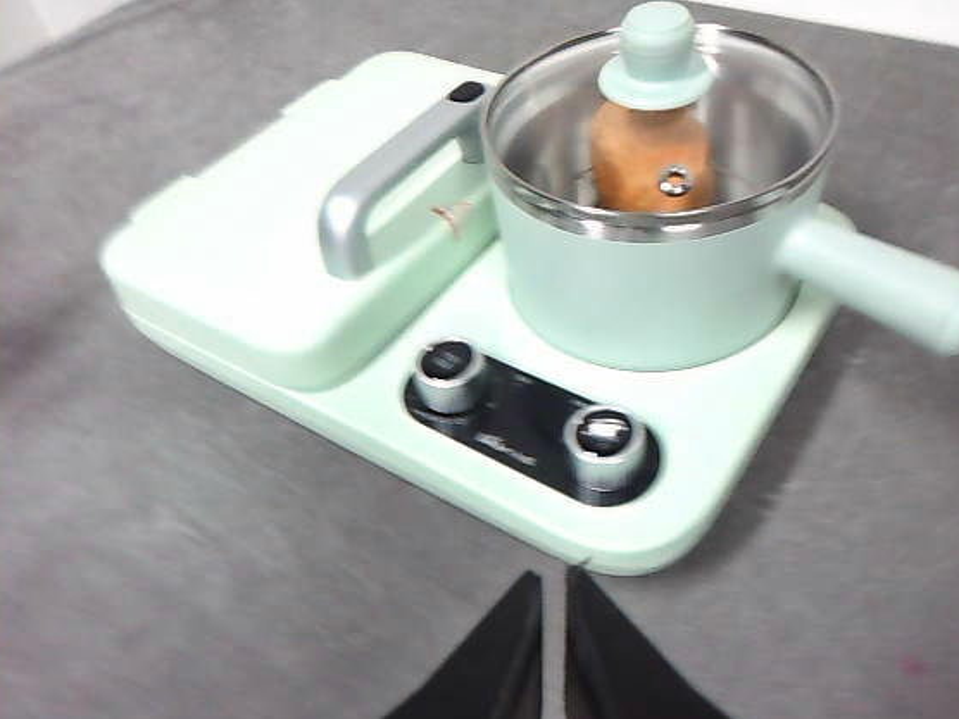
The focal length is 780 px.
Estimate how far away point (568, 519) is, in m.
0.327
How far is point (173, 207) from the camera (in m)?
0.436
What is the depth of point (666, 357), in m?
0.370
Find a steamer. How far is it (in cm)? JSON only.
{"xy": [640, 292], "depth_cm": 33.8}
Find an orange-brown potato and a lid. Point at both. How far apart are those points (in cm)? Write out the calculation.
Orange-brown potato: at (639, 162), depth ≈ 35.1 cm
Lid: at (658, 76), depth ≈ 33.4 cm
Difference across the image ≈ 3.2 cm
Depth difference = 35.1 - 33.4 = 1.7 cm
Total distance = sqrt(difference across the image^2 + depth difference^2) = sqrt(3.2^2 + 1.7^2) = 3.6 cm
